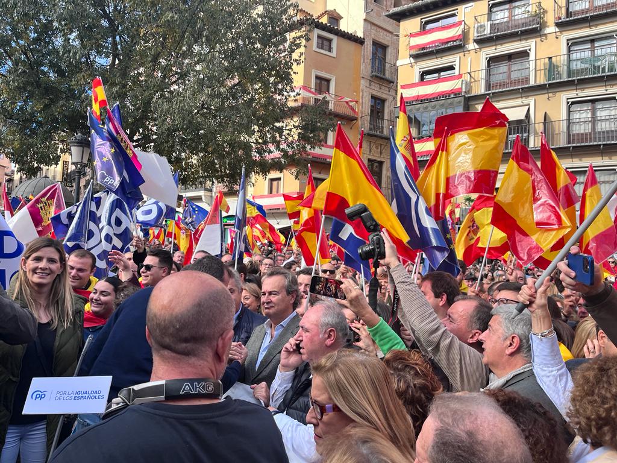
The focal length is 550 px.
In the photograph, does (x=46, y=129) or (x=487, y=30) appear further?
(x=487, y=30)

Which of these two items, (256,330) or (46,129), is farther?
(46,129)

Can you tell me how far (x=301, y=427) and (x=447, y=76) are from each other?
29334 millimetres

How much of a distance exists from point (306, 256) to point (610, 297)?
19.4ft

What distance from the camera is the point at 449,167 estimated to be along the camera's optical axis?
20.5ft

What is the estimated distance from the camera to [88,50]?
13.7m

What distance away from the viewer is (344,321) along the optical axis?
3.35 m

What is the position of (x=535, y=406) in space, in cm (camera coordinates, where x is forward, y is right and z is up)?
(210, 87, -67)

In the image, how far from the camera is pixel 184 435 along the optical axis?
147 centimetres

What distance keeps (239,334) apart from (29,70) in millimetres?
12121

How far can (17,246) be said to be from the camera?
3.85m

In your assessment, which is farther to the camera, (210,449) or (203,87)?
(203,87)

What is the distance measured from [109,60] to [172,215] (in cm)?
678

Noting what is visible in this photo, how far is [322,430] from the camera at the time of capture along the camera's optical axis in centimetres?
227

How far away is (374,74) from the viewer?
35656 mm

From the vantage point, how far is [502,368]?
2.97m

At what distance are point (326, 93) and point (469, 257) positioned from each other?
82.7 ft

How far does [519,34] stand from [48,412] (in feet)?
97.9

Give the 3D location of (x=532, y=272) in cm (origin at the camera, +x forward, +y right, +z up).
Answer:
(1423, 584, -106)

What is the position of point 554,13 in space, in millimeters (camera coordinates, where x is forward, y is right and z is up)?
(26906, 12105, 10712)

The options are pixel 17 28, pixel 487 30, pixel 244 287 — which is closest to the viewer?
pixel 244 287

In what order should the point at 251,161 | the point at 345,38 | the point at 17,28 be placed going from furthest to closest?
1. the point at 345,38
2. the point at 251,161
3. the point at 17,28

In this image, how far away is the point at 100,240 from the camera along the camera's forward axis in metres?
7.37
